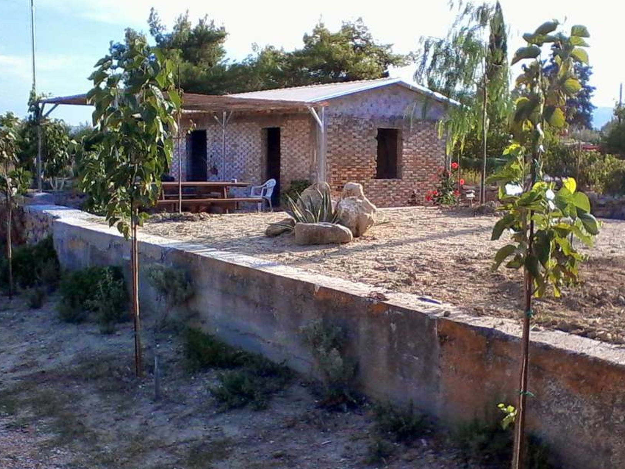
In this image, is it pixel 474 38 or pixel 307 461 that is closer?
pixel 307 461

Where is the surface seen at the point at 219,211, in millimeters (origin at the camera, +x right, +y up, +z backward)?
(-1838, 454, -14834)

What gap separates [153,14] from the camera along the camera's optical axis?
3535 centimetres

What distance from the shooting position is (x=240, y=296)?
20.1ft

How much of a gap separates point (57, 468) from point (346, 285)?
2.20m

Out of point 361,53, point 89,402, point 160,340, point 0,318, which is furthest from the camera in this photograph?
point 361,53

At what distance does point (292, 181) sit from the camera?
17.1 metres

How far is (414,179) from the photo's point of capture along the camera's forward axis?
18.0m

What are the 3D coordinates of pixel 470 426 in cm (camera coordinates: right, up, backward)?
(82, -100, -387)

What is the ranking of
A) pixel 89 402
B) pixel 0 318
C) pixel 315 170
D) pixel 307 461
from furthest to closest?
pixel 315 170
pixel 0 318
pixel 89 402
pixel 307 461

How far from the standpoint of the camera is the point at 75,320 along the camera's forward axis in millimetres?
7789

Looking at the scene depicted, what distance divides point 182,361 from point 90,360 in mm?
991

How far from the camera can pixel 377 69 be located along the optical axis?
3108 centimetres

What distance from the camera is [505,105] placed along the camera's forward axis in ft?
40.3

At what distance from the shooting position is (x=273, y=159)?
64.7 ft

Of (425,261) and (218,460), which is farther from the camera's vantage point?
(425,261)

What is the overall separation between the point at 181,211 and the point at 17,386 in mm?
7701

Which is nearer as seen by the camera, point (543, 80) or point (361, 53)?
point (543, 80)

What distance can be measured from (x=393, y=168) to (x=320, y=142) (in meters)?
3.10

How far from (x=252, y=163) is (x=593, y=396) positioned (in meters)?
15.4

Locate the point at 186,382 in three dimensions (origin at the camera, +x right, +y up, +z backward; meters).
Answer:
(-0.97, -1.13, -5.73)

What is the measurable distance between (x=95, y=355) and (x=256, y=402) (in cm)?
223

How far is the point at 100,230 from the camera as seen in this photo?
8.78 m
